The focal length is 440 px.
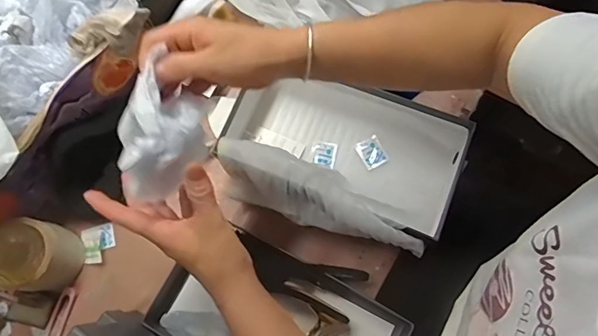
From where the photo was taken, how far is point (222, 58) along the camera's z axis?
0.36 metres

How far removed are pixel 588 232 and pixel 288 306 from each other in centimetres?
36.5

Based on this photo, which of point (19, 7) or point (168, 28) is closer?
point (168, 28)

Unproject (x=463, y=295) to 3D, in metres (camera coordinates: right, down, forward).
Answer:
(0.189, 0.146, 0.501)

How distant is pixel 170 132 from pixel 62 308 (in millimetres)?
378

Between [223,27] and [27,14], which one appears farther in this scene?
[27,14]

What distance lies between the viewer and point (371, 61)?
0.40 meters

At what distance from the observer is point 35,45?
0.55 m

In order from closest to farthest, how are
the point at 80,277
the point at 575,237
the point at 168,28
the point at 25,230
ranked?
the point at 575,237 → the point at 168,28 → the point at 25,230 → the point at 80,277

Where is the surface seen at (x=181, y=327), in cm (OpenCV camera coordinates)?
(-13.9, 18.8, 51.4)

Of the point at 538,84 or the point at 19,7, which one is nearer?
the point at 538,84

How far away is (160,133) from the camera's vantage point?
1.171ft

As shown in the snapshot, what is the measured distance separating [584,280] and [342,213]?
0.27m

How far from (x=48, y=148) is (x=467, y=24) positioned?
20.24 inches

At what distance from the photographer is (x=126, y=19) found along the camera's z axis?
506 mm

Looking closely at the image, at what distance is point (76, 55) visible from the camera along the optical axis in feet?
1.77

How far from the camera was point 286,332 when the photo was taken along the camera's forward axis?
0.38m

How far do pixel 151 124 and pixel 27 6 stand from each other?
0.34 meters

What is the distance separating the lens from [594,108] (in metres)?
0.29

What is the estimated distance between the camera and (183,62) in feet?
1.19

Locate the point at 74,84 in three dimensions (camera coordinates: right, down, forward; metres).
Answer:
(-0.278, -0.104, 0.538)

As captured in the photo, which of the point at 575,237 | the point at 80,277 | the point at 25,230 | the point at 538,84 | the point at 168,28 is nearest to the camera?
the point at 575,237

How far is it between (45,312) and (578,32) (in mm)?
679
